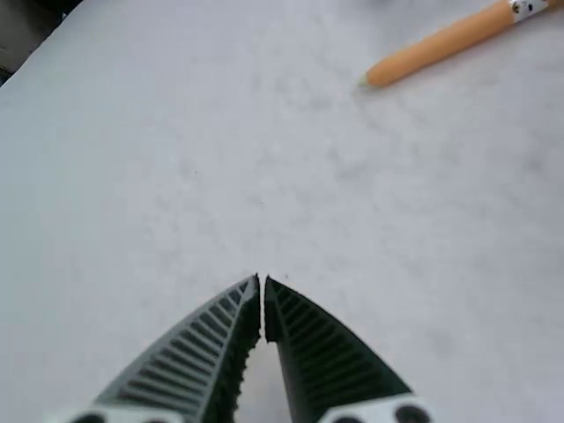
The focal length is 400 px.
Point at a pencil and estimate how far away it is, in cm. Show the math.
Pixel: (440, 40)
Endpoints: (454, 23), (466, 48)
Apparent size = √((466 − 454)² + (48 − 23)²) = 28 px
Physical size ≈ 1.2 cm
Depth = focal length × physical size ÷ apparent size = 400 × 1.2 ÷ 28 = 17.1 cm
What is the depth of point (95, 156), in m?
0.301
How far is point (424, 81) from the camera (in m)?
0.177
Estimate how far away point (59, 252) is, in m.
0.282
